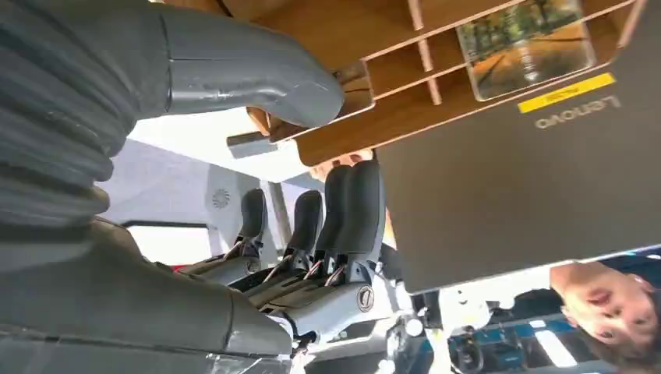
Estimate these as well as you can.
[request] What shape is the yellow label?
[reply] It is a long, thin rectangle.
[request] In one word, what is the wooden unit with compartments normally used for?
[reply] Storage
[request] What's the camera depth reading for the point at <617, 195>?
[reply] 25.0cm
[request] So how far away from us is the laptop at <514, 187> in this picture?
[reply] 28.5cm
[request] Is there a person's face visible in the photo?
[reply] Yes, a person's face can be seen upside down in the lower right corner.
